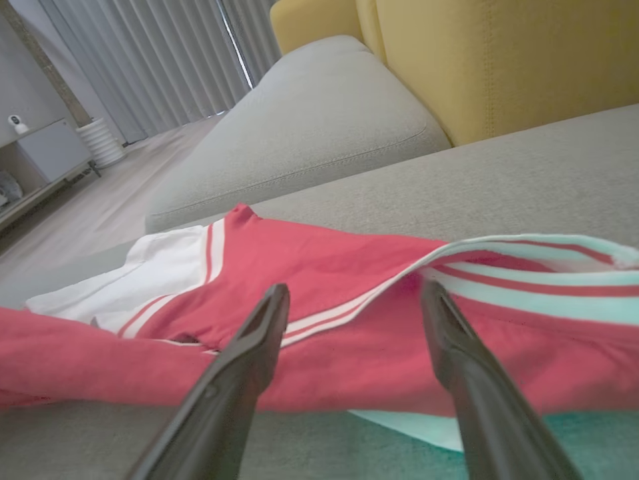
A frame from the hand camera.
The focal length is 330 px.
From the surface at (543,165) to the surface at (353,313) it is 210mm.
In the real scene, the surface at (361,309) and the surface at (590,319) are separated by 77mm, point to point.
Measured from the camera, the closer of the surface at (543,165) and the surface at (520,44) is the surface at (543,165).
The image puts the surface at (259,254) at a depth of 217mm.
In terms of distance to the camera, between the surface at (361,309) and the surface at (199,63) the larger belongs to the surface at (199,63).
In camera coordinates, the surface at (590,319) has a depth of 91mm.
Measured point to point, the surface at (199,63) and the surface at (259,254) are 3817mm apart.
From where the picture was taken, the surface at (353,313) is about 127mm away.
